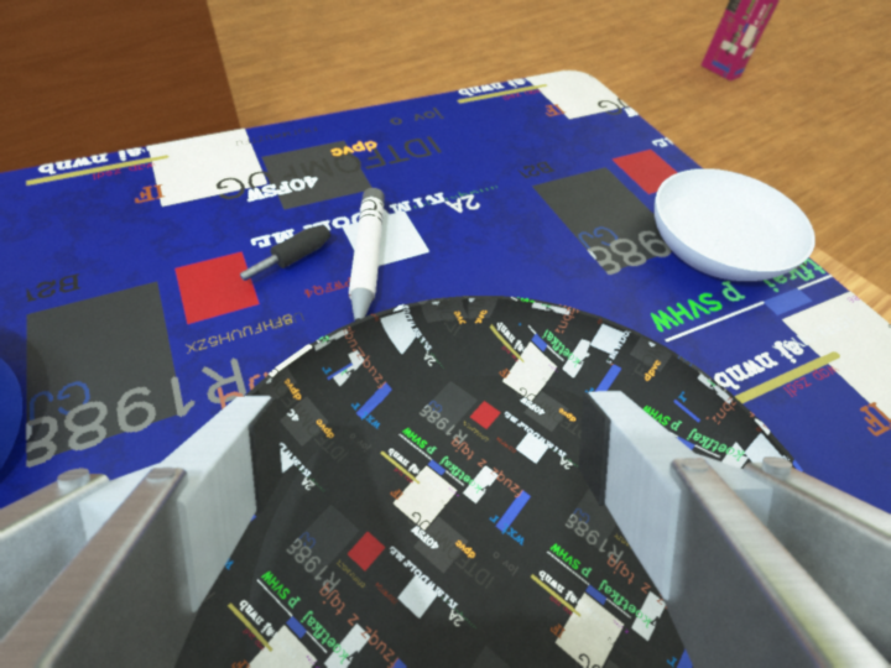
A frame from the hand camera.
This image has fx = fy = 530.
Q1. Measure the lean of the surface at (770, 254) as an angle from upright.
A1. 90 deg

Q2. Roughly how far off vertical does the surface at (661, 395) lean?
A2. 48 deg

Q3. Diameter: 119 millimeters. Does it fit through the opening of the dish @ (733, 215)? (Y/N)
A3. N

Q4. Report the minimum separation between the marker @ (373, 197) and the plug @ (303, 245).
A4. 12 millimeters

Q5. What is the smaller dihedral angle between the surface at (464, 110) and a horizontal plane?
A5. 0 deg

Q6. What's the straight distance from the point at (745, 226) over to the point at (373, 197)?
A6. 191 millimeters

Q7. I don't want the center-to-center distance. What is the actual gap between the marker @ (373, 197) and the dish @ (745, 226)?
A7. 134 millimeters

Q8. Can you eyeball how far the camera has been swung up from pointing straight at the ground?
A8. 38 deg

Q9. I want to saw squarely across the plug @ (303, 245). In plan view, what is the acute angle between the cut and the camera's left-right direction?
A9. 40 deg

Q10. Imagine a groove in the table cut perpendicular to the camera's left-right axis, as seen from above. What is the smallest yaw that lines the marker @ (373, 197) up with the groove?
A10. 5 deg

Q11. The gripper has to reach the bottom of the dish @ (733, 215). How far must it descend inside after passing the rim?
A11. 12 millimeters

